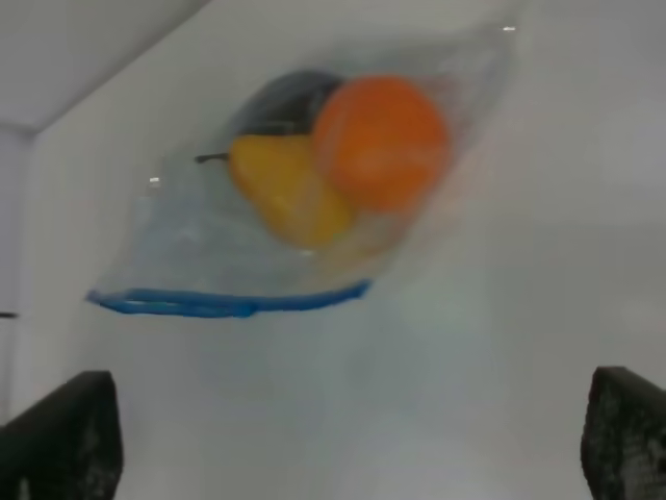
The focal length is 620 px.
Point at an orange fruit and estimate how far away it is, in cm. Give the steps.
Position in the image: (380, 135)
Opposite edges: (338, 188), (426, 96)
Apparent span = sqrt((426 - 338)^2 + (188 - 96)^2) = 127 px
True span: about 7.1 cm
Distance = focal length * true span / apparent span = 620 * 7.1 / 127 = 34.7 cm
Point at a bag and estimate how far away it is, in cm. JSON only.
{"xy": [289, 207], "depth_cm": 36.8}
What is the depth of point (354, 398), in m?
0.378
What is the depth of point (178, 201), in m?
0.538
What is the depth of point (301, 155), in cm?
36.7
